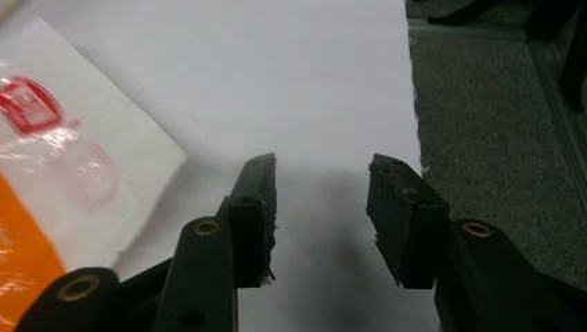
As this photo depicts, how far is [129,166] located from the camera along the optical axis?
0.15 meters

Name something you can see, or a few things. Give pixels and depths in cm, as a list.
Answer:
- packet (76,173): 14.3 cm

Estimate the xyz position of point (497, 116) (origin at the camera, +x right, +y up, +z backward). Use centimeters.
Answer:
(65.2, 15.5, -95.2)

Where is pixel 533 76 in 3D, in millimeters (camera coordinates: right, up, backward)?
(834, 308, -1034)

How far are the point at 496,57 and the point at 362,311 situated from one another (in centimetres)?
128.1

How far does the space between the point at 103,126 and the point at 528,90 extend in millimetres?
1249

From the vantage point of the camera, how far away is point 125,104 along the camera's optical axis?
0.17 metres

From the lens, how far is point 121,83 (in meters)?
0.18

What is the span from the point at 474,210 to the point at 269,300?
0.85 meters

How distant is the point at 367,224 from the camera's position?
13.5 centimetres

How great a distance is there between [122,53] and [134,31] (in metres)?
0.02

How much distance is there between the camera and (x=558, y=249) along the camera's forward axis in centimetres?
75.6

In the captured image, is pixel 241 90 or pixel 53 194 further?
pixel 241 90

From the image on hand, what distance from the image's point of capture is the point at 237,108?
17.0 centimetres

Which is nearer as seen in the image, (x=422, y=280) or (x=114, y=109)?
(x=422, y=280)

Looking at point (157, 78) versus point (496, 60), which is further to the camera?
point (496, 60)

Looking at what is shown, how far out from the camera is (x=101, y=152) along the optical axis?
0.15 metres

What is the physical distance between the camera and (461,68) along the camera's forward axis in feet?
3.47
